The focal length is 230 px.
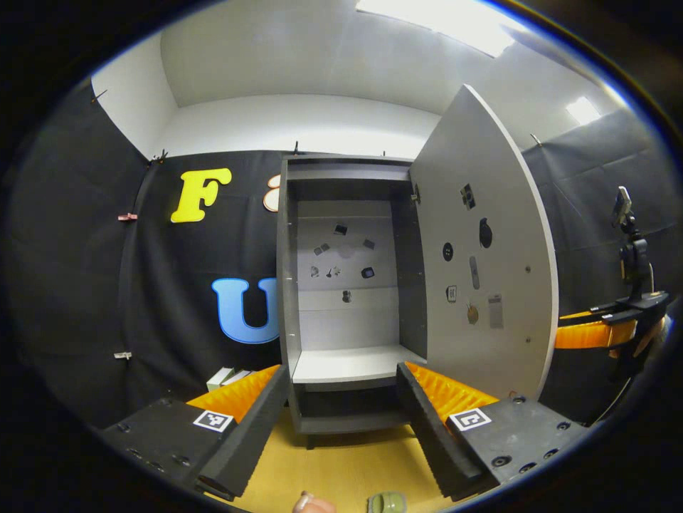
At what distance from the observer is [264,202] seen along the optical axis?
98.6 centimetres

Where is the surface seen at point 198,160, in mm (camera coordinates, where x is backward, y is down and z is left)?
(-937, -581, 759)

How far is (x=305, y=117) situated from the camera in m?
1.334

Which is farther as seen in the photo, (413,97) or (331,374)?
(413,97)

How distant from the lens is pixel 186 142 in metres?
1.014

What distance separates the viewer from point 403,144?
1469 mm

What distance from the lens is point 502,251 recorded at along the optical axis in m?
0.284

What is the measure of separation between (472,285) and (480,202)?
0.167 m

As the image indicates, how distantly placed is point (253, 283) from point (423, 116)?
2204mm

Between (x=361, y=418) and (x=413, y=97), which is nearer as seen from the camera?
(x=361, y=418)

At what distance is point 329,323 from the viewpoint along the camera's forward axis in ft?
2.485

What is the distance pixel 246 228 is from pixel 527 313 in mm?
1003

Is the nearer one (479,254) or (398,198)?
(479,254)

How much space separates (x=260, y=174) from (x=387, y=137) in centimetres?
101.0

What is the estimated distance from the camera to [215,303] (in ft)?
2.699

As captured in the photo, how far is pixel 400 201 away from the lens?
2.491ft

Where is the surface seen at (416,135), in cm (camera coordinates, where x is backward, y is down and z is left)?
(-156.8, -113.2, -62.1)
